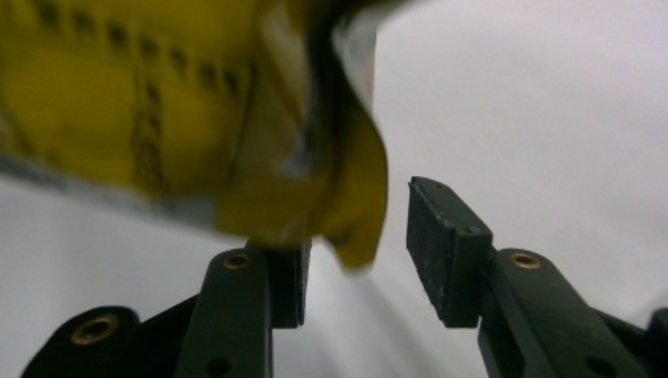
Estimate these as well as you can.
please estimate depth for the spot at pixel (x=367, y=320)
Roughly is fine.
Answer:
0.13 m or so.
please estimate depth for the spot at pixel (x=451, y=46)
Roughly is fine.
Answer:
0.26 m or so.
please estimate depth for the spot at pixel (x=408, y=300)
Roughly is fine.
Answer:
0.13 m or so.
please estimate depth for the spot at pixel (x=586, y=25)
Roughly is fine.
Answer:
0.27 m or so.
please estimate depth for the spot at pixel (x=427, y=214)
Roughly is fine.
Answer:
0.09 m or so.
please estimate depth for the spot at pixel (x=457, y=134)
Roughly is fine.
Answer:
0.19 m or so.
